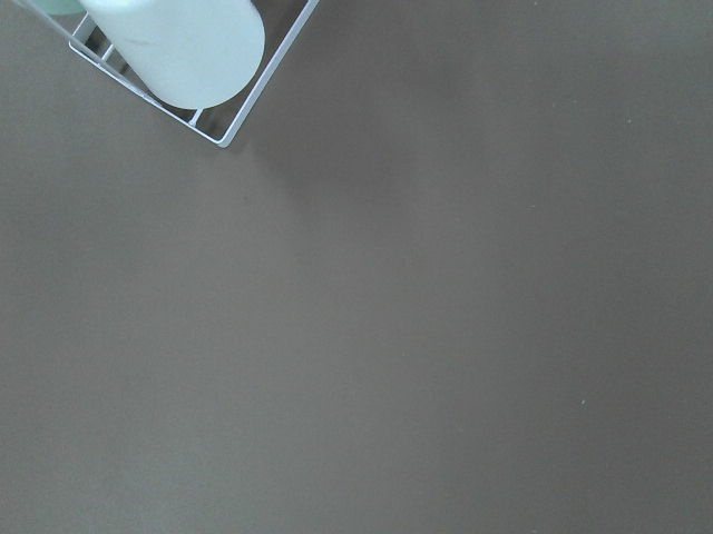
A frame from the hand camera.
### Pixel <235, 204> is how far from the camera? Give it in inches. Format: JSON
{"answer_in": 15.0}

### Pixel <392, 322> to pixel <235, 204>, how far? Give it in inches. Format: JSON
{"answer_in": 5.7}

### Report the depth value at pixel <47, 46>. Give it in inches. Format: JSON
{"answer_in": 15.0}

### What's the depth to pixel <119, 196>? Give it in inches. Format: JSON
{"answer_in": 15.0}

